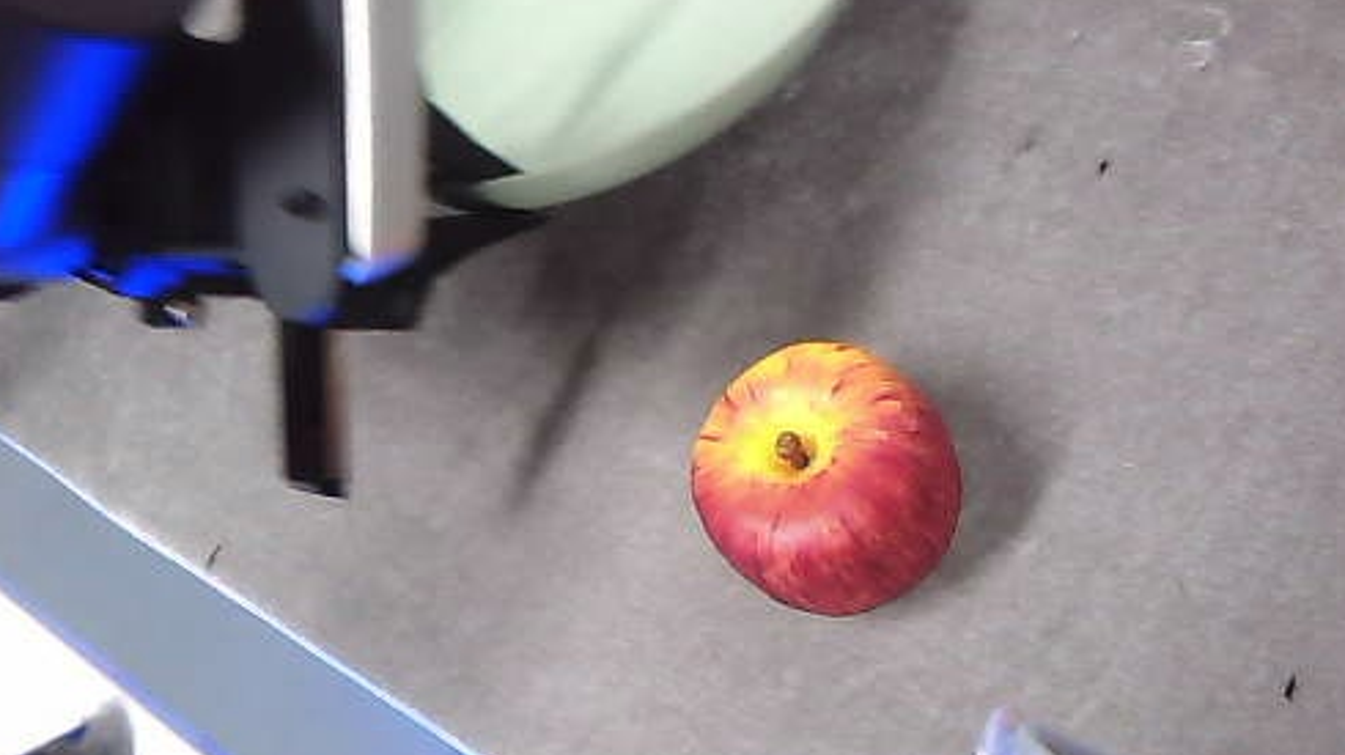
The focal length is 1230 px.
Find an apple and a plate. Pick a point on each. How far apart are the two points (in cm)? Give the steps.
Apple: pixel (827, 476), depth ≈ 31.3 cm
Plate: pixel (660, 1), depth ≈ 40.8 cm
Gap in the image plane ≈ 16.2 cm
Depth gap = 40.8 - 31.3 = 9.5 cm
Total distance = √(gap in the image plane² + depth gap²) = √(16.2² + 9.5²) = 18.8 cm
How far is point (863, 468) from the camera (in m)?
0.31
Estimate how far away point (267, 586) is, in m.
0.45
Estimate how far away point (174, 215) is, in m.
0.27
